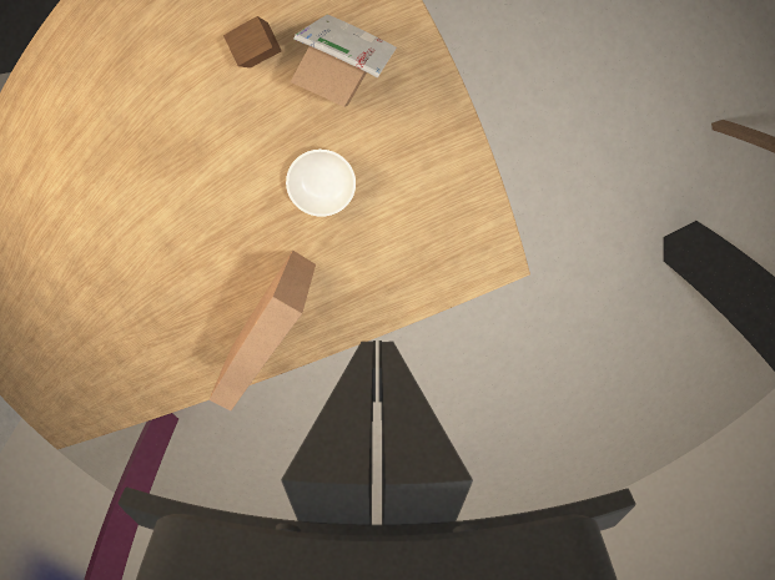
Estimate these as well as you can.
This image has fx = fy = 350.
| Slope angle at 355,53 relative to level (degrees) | 61 deg |
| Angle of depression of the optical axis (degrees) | 58 deg |
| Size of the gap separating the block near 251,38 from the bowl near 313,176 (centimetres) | 12 centimeters |
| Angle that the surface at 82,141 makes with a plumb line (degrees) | 90 deg |
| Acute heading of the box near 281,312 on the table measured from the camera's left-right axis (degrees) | 52 deg |
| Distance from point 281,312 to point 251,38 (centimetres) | 30 centimeters |
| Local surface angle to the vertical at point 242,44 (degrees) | 90 deg |
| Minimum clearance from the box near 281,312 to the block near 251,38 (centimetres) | 24 centimeters |
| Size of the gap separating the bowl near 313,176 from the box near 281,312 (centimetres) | 6 centimeters |
